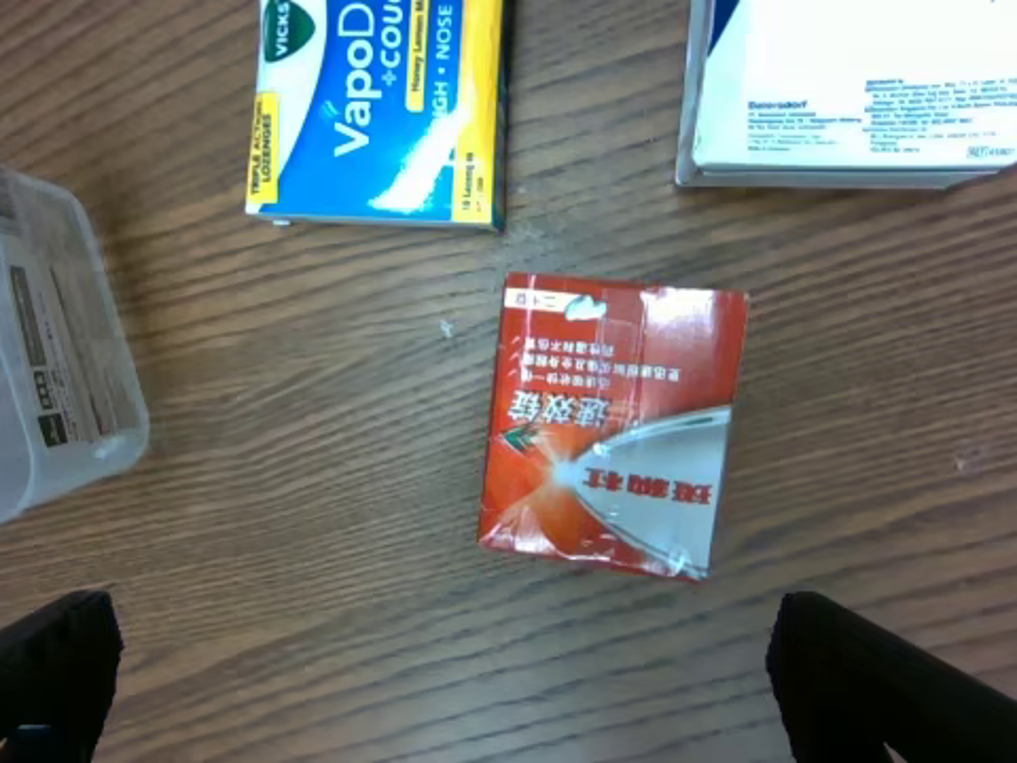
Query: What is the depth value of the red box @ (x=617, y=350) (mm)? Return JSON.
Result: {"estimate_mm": 202}
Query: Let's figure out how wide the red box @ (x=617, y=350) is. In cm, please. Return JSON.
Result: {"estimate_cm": 6.8}
